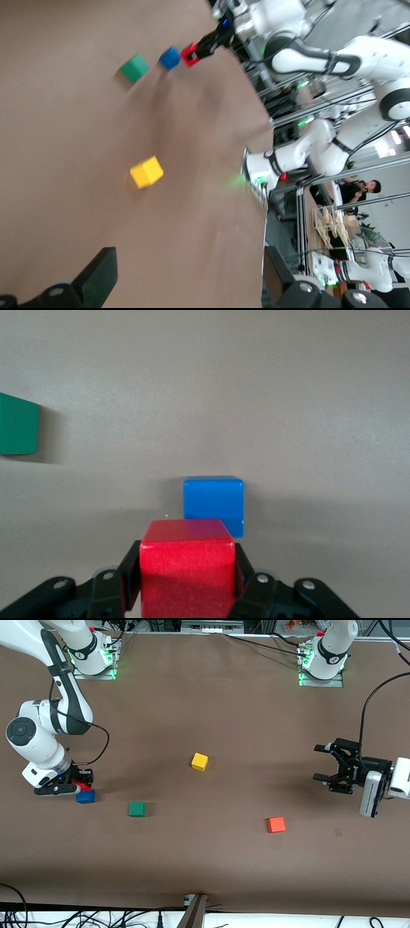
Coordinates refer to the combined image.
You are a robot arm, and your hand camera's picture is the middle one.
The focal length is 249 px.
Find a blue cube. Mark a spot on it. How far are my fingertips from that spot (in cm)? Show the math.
Where the fingertips would meet: pixel (190, 555), depth ≈ 16.4 cm
Blue cube: pixel (212, 504), depth ≈ 20.9 cm
Forward = object depth − fingertip depth = 20.9 − 16.4 = 4.5 cm
Right of the fingertips ≈ 1.6 cm
Down from the fingertips ≈ -2.6 cm
Straight-line distance = √(forward² + right² + down²) = √(4.5² + 1.6² + (-2.6)²) = 5.4 cm
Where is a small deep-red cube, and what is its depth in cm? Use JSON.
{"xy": [186, 567], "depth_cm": 13.8}
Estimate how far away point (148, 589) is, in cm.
13.7
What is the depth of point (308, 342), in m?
0.250
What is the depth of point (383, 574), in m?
0.263
